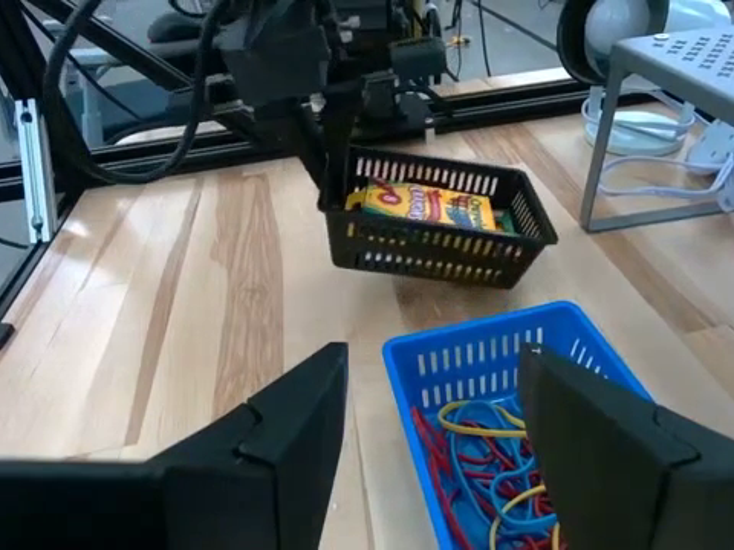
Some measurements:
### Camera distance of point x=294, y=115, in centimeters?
32.1 cm or so.

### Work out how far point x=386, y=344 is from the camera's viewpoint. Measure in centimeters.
Somewhere near 26.8 cm.

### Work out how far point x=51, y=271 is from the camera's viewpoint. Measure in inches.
Roughly 18.3 in from the viewpoint.

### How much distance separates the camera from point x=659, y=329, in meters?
Estimated at 0.330 m.

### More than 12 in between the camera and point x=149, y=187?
Yes

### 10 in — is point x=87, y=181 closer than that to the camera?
No

